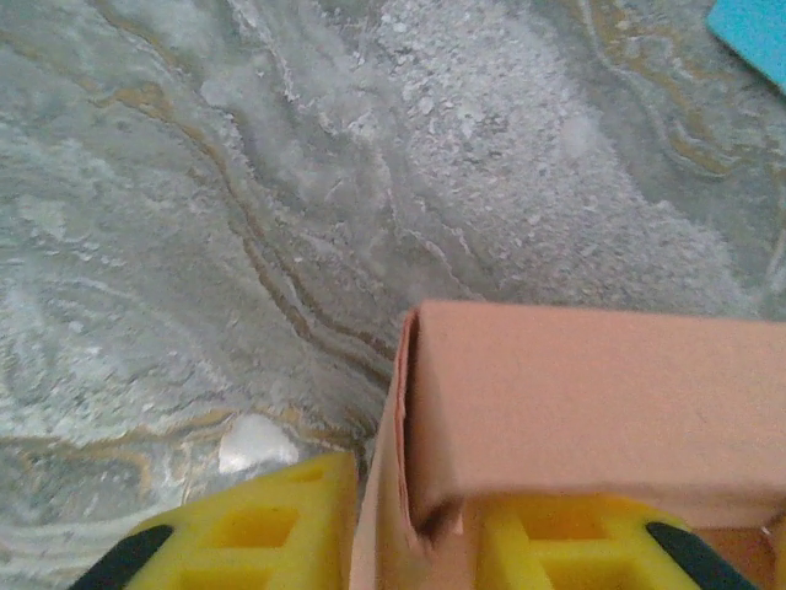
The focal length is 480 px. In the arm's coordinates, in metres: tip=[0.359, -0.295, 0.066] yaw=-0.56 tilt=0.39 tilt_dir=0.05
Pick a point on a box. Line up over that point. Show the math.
Box: pixel (656, 411)
Going straight down, the gripper lands at: (351, 382)
Offset right in the picture: about 0.037 m
Offset up in the picture: about 0.018 m (measured parallel to the ground, though from here the point appears below the landing spot)
Picture right, in the arm's axes = (cos(yaw), sin(yaw)) = (cos(-0.56), sin(-0.56)) = (0.847, -0.531)
Picture up, in the arm's axes = (-sin(yaw), cos(yaw)) = (0.531, 0.847)
Move = offset right * picture right + offset up * picture up = 0.037 * (0.847, -0.531) + 0.018 * (0.531, 0.847) = (0.041, -0.004) m
Target = tip + move = (0.359, -0.295) + (0.041, -0.004) = (0.400, -0.299) m
Distance to move = sqrt(0.041^2 + (-0.004)^2) = 0.041 m
Lined up before moving (within 0.02 m)? 0.041 >= 0.02, so no
